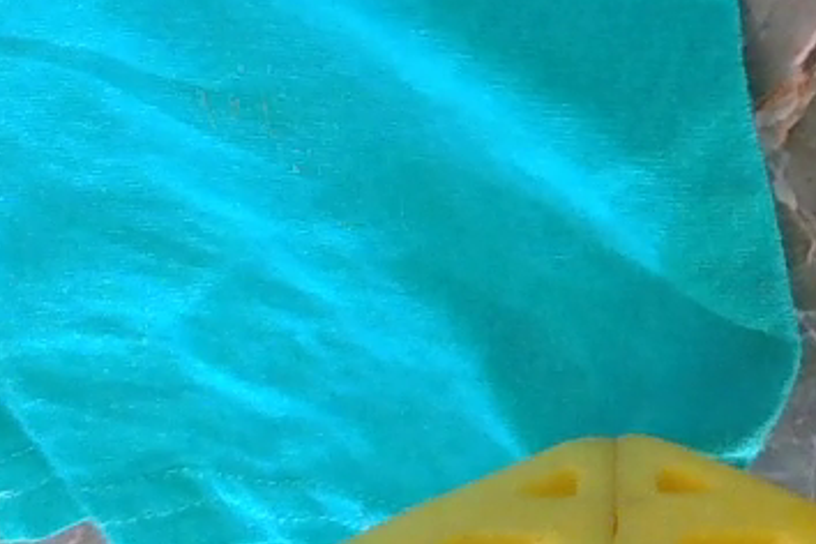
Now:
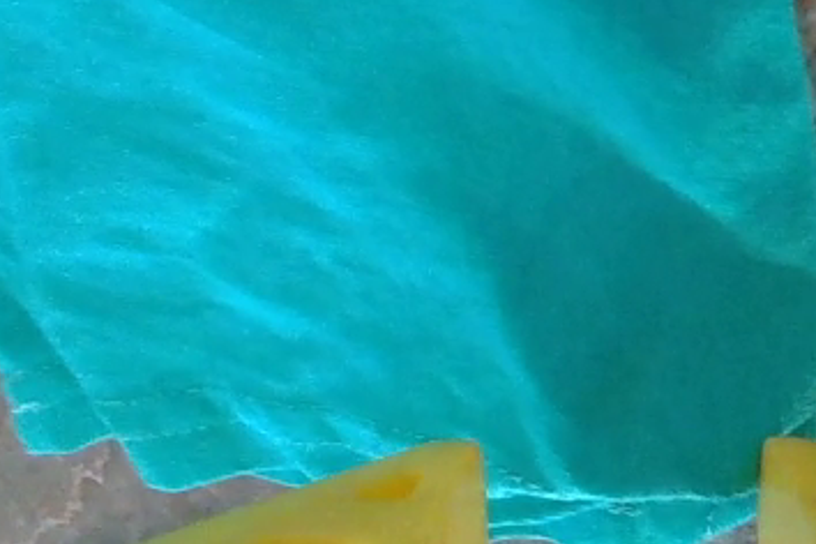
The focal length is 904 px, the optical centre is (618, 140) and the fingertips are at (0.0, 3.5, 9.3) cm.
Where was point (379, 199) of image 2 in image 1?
[362, 283]
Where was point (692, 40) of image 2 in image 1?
[658, 139]
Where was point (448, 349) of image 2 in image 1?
[435, 420]
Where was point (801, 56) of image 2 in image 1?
[760, 152]
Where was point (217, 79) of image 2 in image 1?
[197, 172]
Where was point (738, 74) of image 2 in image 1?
[702, 169]
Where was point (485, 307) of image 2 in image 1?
[471, 380]
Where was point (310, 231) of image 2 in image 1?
[293, 314]
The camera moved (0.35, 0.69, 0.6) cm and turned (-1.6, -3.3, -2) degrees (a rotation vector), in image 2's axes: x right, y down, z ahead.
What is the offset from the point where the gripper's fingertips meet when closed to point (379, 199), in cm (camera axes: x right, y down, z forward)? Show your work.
In image 1: (362, 283)
Lens distortion: small
Without the rotation = (362, 283) rotated by (1.6, 3.3, 2) degrees = (414, 247)
Disparity in y = 247 - 199 = 48 px
Pixels from centre = 247 - 140 = 107 px
Depth = (focal length · move down - pixels from centre · move ahead) / disparity = (904 · 0.69 - 107 · 0.6) / 48 = (623.76 - 64.2) / 48 = 559.56 / 48 = 11.7 cm
Right of the camera = (x - centre x) · depth / focal length = (379 - 618) · 11.7 / 904 = -3.1 cm
Down from the camera = (y - centre y) · depth / focal length = (199 - 140) · 11.7 / 904 = 0.8 cm
From the fingertips = (right, down, depth) - fingertips = (-3.1, 0.8, 11.7) - (0.0, 3.5, 9.3) = (-3.1, -2.7, 2.4) cm
Is that point where the fingertips would close? no
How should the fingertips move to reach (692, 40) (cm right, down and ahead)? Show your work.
In image 1: (658, 139)
Lens distortion: small
Without the rotation = (658, 139) rotated by (1.6, 3.3, 2) degrees = (711, 116)
Disparity in y = 116 - 40 = 76 px
Pixels from centre = 116 - 140 = -24 px
Depth = (focal length · move down - pixels from centre · move ahead) / disparity = (904 · 0.69 - (-24) · 0.6) / 76 = (623.76 - (-14.4)) / 76 = 638.16 / 76 = 8.4 cm
Right of the camera = (x - centre x) · depth / focal length = (692 - 618) · 8.4 / 904 = 0.7 cm
Down from the camera = (y - centre y) · depth / focal length = (40 - 140) · 8.4 / 904 = -0.9 cm
From the fingertips = (right, down, depth) - fingertips = (0.7, -0.9, 8.4) - (0.0, 3.5, 9.3) = (0.7, -4.4, -0.9) cm
Is that point where the fingertips would close? no
